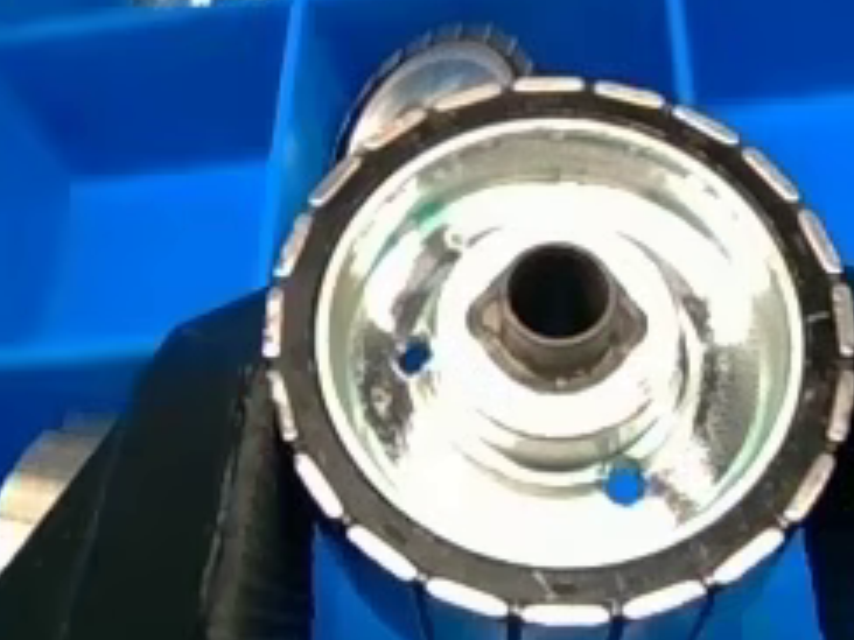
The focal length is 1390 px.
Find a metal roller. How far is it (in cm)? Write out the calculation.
Location: (565, 320)
Endpoints: (345, 158), (758, 571)
Apparent size = √((758 − 345)² + (571 − 158)²) = 584 px
True size ≈ 3.8 cm
Distance from the camera = focal length × true size ÷ apparent size = 1390 × 3.8 ÷ 584 = 9.0 cm
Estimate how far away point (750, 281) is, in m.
0.09
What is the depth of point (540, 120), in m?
0.10
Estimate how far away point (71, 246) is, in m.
0.21
